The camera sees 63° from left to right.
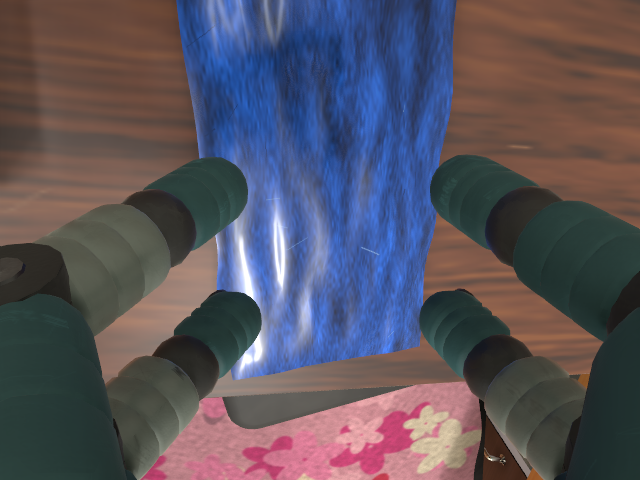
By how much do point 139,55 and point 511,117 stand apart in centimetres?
12.0

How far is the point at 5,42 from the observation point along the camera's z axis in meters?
0.133

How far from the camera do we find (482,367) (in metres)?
0.114

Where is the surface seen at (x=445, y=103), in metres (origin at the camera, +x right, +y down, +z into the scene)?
(0.040, -0.044, 0.167)

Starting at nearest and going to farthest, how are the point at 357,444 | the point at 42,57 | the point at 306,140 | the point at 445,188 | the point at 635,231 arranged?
the point at 635,231 < the point at 445,188 < the point at 42,57 < the point at 306,140 < the point at 357,444

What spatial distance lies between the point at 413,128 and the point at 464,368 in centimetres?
8.2

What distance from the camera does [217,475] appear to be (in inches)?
24.74

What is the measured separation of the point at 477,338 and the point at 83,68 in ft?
0.402

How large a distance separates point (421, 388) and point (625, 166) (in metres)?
0.484

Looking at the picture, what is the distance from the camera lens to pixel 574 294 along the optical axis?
81 mm

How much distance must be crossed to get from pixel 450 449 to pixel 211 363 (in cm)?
67.9

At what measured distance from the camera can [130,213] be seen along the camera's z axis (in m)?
0.091

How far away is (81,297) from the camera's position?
0.258ft

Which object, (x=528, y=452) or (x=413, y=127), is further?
(x=413, y=127)

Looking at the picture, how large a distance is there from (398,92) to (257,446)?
1.809 ft

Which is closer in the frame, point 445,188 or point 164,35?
point 445,188

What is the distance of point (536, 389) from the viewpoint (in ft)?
0.338

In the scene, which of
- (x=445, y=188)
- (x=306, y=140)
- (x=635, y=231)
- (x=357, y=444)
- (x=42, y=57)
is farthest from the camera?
(x=357, y=444)

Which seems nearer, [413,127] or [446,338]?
[446,338]

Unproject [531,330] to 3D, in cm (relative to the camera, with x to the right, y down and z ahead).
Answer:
(9.5, 4.1, 23.5)

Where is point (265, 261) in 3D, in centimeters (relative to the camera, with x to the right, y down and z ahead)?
(-1.9, 0.7, 18.1)

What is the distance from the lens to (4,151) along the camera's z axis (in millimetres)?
146

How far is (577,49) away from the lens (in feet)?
0.561
